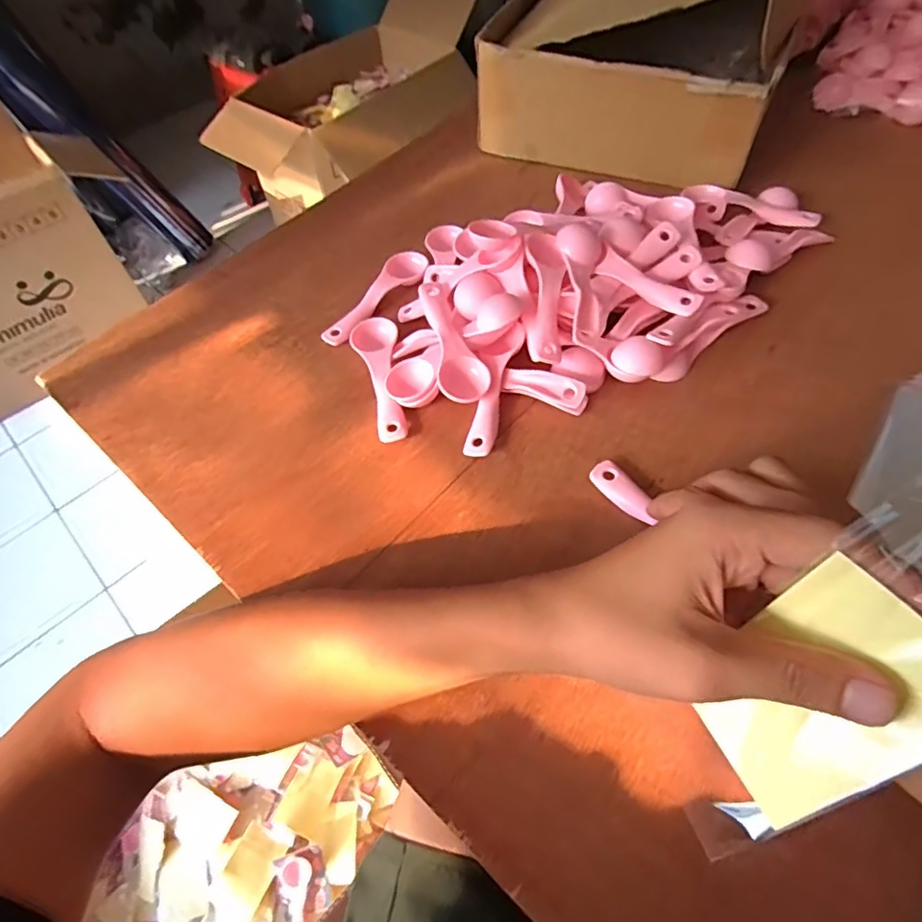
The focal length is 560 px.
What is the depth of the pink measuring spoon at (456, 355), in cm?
41.9
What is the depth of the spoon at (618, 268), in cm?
42.1
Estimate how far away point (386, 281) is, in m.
0.455
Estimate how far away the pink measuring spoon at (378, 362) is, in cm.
42.6
